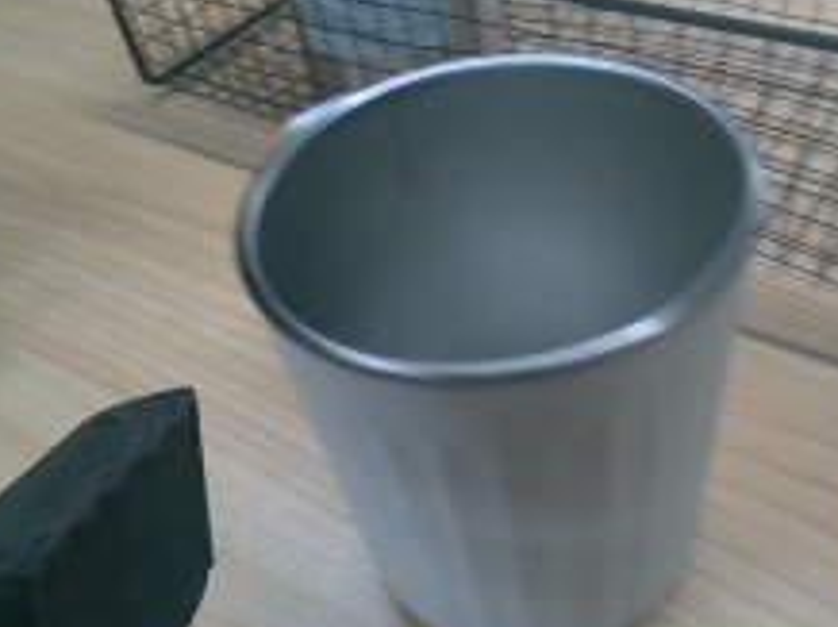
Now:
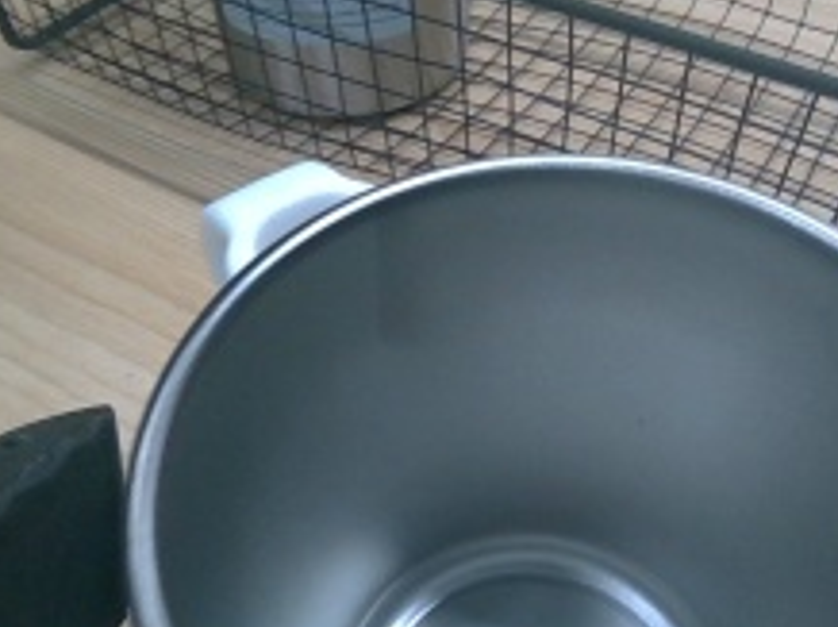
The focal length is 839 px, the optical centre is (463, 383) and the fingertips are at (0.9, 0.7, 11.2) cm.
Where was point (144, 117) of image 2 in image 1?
[248, 128]
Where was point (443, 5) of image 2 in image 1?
[468, 6]
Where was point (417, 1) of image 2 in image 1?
[444, 3]
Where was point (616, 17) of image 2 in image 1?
[609, 0]
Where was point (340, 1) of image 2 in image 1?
[387, 11]
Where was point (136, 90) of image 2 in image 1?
[242, 107]
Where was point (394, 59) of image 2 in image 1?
[429, 52]
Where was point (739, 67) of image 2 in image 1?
[710, 27]
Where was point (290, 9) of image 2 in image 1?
[352, 22]
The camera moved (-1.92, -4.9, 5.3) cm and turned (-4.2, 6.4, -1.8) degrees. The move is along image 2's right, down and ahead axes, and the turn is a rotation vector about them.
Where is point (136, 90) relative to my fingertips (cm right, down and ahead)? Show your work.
In image 1: (242, 107)
Lens distortion: small
Corrected for the turn = (242, 107) rotated by (4.2, -6.4, 1.8) degrees = (141, 16)
Shift in y = 16 - 90 = -74 px
Pixels from centre = 16 - 383 = -367 px
Depth = (focal length * move down - pixels from centre * move ahead) / shift = (839 * (-4.9) - (-367) * 5.3) / (-74) = (-4111.1 - (-1945.1)) / (-74) = -2166 / (-74) = 29.3 cm
Right of the camera ~ -11.5 cm
Down from the camera ~ -10.3 cm
From the fingertips = (right, down, depth) - fingertips = (-11.5, -10.3, 29.3) - (0.9, 0.7, 11.2) = (-12.4, -11.0, 18.1) cm
Between the fingers? no
